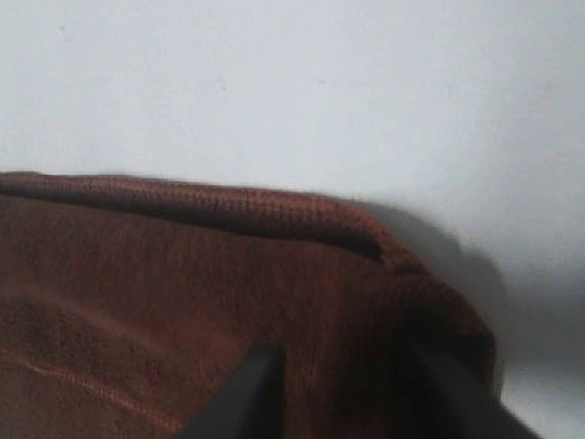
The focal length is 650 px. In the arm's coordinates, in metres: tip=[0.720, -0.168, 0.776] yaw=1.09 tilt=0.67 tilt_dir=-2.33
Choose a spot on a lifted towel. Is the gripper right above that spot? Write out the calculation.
Lifted towel: at (117, 308)
Where the gripper would land: (346, 384)
Gap right in the picture ≈ -0.086 m
Gap up in the picture ≈ -0.006 m (measured parallel to the ground, though from here the point appears above the landing spot)
Picture right, in the arm's axes = (cos(yaw), sin(yaw)) = (cos(1.09), sin(1.09)) = (0.462, 0.887)
Picture up, in the arm's axes = (-sin(yaw), cos(yaw)) = (-0.887, 0.462)
Move = gap right · picture right + gap up · picture up = -0.086 · (0.462, 0.887) + (-0.006) · (-0.887, 0.462) = (-0.034, -0.079) m
Goal = tip + move = (0.720, -0.168) + (-0.034, -0.079) = (0.686, -0.247) m
Length of the move = √((-0.034)² + (-0.079)²) = 0.086 m
Lined up (within 0.02 m)? 0.086 ≥ 0.02, so no
